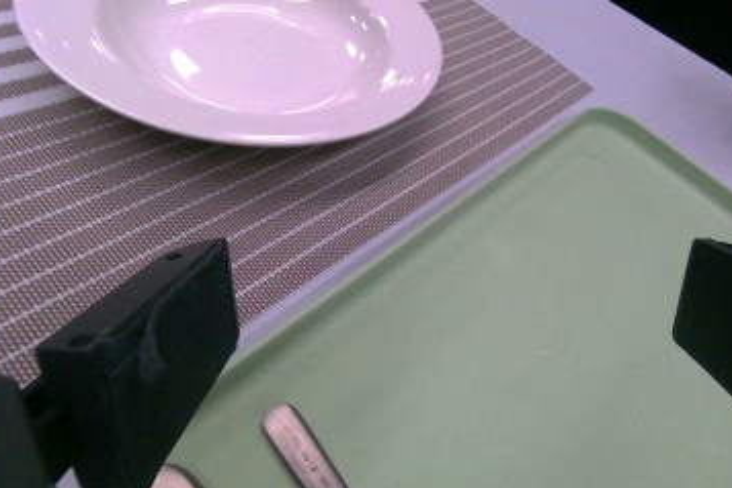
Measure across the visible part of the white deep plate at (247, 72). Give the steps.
Real span ≈ 17.7 cm
Edge pixels: (56, 72), (437, 72)
Span in pixels = 437 − 56 = 381 px
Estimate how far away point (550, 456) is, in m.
0.177
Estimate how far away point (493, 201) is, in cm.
25.0
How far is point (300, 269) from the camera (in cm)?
19.9
